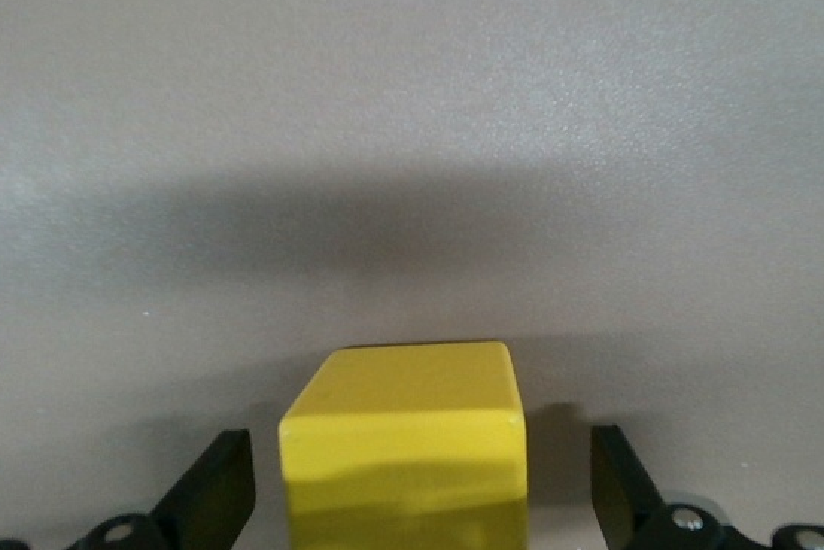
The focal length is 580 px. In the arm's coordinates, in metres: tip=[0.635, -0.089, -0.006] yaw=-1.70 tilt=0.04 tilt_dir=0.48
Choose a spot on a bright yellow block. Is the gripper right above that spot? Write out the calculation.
Bright yellow block: pixel (403, 440)
Where the gripper would land: (423, 443)
Gap right in the image ≈ -0.001 m
Gap up in the image ≈ 0.020 m
Image right, in the arm's axes = (cos(yaw), sin(yaw)) = (cos(-1.70), sin(-1.70)) = (-0.129, -0.992)
Image up, in the arm's axes = (-sin(yaw), cos(yaw)) = (0.992, -0.129)
Move = gap right × image right + gap up × image up = -0.001 × (-0.129, -0.992) + 0.020 × (0.992, -0.129) = (0.020, -0.002) m
Target = tip + move = (0.635, -0.089) + (0.020, -0.002) = (0.655, -0.091) m
Distance to move = √(0.020² + (-0.002)²) = 0.02010 m
Lined up (within 0.02 m)? 0.02010 ≥ 0.02, so no
